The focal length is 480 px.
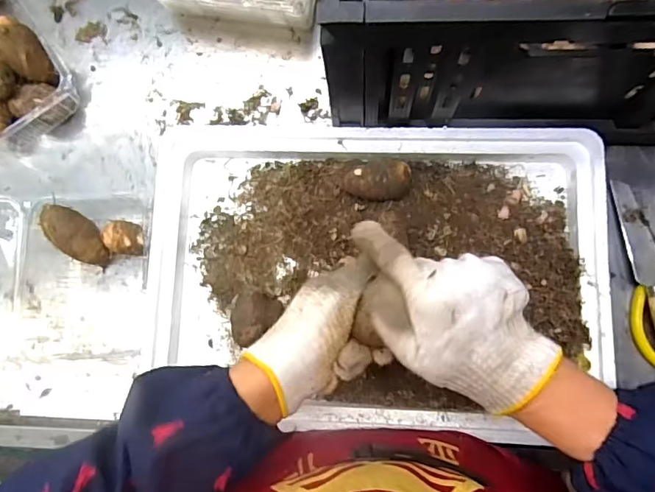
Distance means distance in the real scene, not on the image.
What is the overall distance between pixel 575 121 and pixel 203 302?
416mm

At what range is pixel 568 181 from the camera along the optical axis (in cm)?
48.3

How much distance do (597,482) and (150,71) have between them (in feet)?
1.883

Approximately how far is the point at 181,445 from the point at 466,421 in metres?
0.265

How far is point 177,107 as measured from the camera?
0.551 meters

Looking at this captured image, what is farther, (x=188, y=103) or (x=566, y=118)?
(x=188, y=103)

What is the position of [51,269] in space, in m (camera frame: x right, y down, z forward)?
(-0.303, 0.025, 0.524)

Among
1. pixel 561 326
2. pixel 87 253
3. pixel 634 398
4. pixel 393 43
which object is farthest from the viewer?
pixel 87 253

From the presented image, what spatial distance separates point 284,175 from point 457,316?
10.54 inches

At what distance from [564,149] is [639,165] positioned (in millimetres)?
106

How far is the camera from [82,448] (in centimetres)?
29.5

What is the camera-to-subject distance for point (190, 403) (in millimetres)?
301

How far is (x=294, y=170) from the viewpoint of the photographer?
50.3cm

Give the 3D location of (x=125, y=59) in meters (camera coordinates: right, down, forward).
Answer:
(-0.238, -0.220, 0.563)

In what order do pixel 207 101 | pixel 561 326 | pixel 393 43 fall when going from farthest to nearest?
pixel 207 101, pixel 561 326, pixel 393 43

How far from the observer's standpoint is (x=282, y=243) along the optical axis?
495 millimetres

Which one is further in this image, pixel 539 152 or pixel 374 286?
pixel 539 152

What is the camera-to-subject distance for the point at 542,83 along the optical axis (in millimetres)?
410

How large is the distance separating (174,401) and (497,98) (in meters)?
0.366

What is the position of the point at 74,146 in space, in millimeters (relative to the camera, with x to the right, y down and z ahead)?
(-293, -115, 552)

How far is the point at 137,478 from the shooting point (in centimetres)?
27.6

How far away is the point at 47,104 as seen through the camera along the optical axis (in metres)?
0.508

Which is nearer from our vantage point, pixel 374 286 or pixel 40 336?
pixel 374 286
